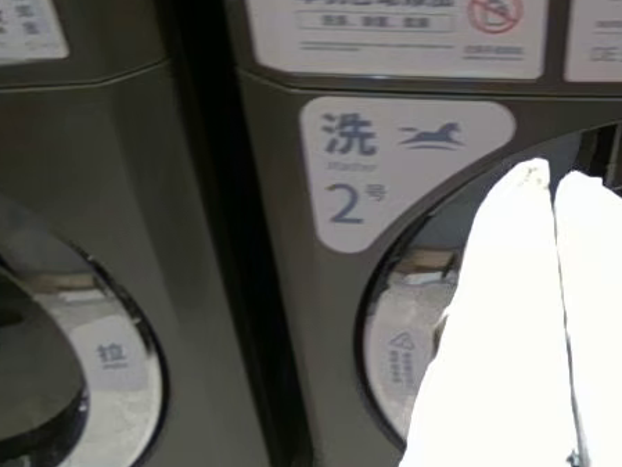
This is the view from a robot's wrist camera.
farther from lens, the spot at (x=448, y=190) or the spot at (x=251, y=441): the spot at (x=251, y=441)
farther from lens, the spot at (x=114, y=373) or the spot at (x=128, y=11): the spot at (x=114, y=373)
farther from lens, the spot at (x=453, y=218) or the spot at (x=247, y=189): the spot at (x=247, y=189)
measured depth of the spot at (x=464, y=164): 64.6cm
